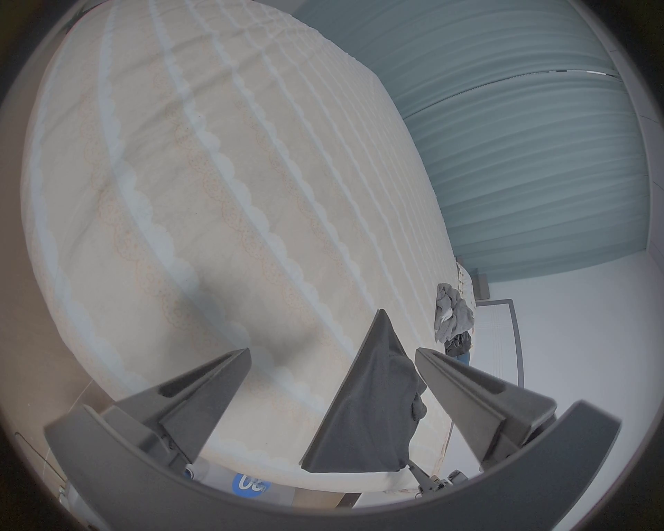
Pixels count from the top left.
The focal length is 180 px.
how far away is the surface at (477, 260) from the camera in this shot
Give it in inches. It's about 57.8 in away.
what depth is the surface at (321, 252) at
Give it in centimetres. About 19.8 cm from the camera.
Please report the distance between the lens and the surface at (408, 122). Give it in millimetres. The camera is 1072 mm from the surface at (408, 122).
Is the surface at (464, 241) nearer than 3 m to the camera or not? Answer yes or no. Yes.
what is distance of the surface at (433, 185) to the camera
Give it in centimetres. It's 126.3 cm away.
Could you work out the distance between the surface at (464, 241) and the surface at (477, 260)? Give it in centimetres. Roughly 31.0 cm in a straight line.
